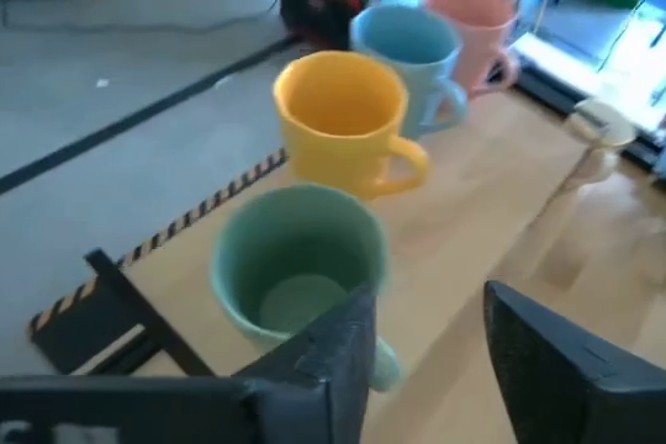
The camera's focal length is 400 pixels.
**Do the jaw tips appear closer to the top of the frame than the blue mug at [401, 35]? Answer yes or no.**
No.

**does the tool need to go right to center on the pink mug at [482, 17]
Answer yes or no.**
Yes.

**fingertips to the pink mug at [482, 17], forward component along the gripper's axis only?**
Roughly 0.334 metres ahead of the tips.

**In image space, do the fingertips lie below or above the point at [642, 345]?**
In the photo, the fingertips are above the point at [642, 345].

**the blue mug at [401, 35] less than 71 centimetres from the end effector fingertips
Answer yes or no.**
Yes.

